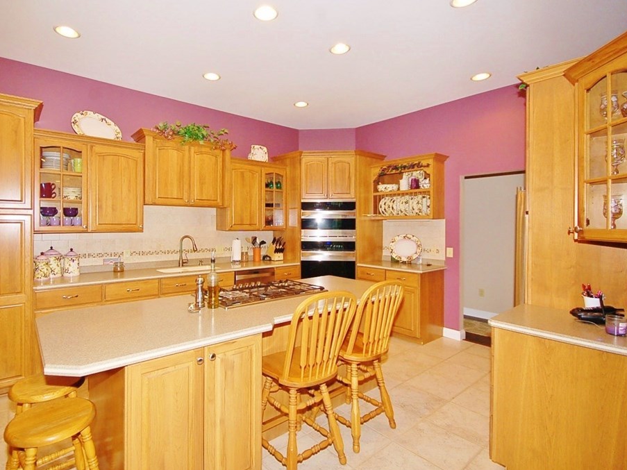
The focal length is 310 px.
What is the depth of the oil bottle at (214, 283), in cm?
219.3
